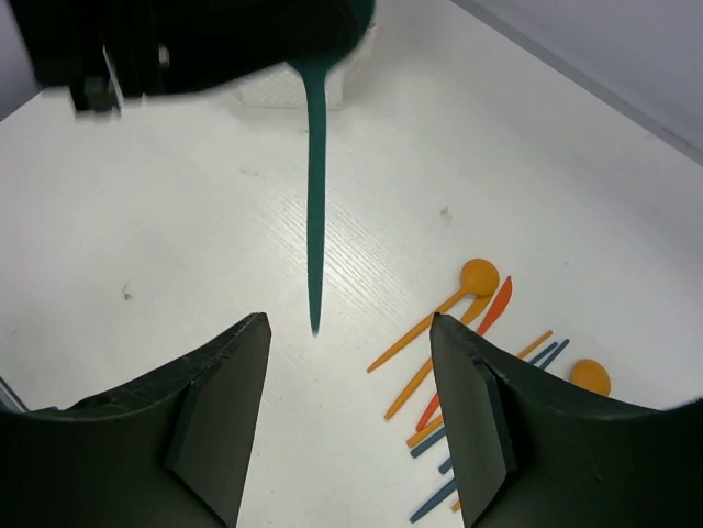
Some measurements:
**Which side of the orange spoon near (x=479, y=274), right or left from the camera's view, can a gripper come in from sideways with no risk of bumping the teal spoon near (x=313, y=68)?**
right

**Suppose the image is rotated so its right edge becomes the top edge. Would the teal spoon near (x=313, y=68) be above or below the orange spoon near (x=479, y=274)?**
below

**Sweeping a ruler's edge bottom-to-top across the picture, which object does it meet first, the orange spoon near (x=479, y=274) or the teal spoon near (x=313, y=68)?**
the orange spoon

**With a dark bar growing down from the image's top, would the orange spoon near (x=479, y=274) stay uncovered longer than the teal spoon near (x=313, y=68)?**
yes

